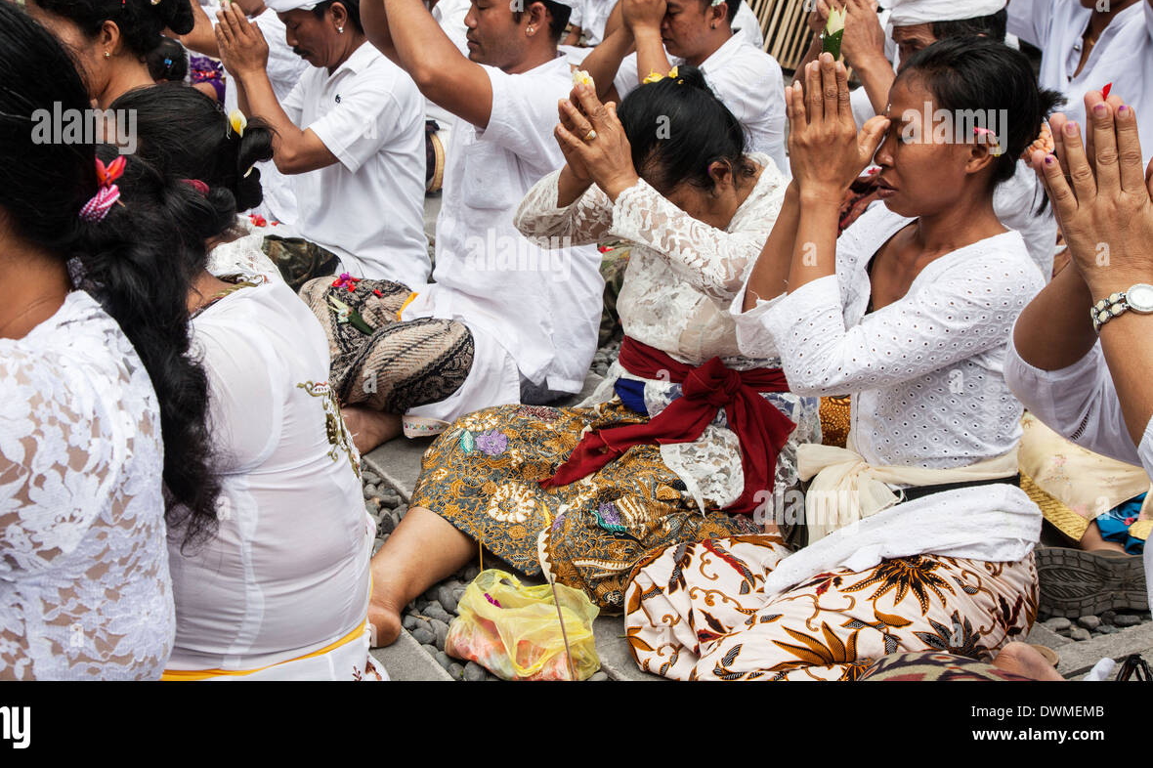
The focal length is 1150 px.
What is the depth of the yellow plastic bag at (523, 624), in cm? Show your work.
Edges: (445, 641), (594, 641)
Physical size ≈ 33.7 cm
Apparent size = 594 − 445 = 149 px
Depth = focal length × physical size / apparent size = 1150 × 33.7 / 149 = 260.1 cm
